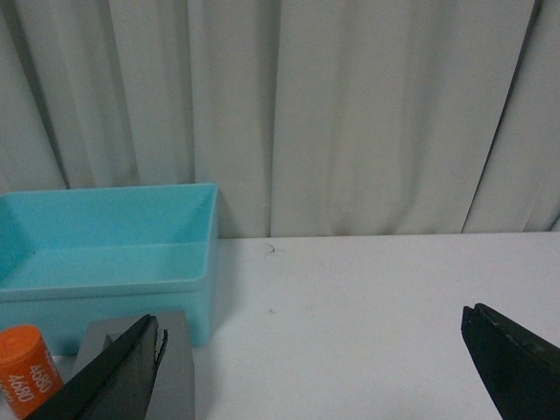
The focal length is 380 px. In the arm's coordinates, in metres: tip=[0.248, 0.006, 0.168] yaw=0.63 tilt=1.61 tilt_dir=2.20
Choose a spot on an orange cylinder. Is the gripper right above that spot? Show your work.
Orange cylinder: pixel (17, 359)
Going straight down, the gripper lands: below the picture
Offset right in the picture ≈ -0.219 m
Offset up in the picture ≈ 0.150 m
Picture right, in the arm's axes = (cos(yaw), sin(yaw)) = (cos(0.63), sin(0.63)) = (0.808, 0.589)
Picture up, in the arm's axes = (-sin(yaw), cos(yaw)) = (-0.589, 0.808)
Move = offset right × picture right + offset up × picture up = -0.219 × (0.808, 0.589) + 0.150 × (-0.589, 0.808) = (-0.265, -0.008) m
Goal = tip + move = (0.248, 0.006) + (-0.265, -0.008) = (-0.017, -0.002) m
Length of the move = √((-0.265)² + (-0.008)²) = 0.265 m
Lined up (within 0.02 m)? 0.265 ≥ 0.02, so no
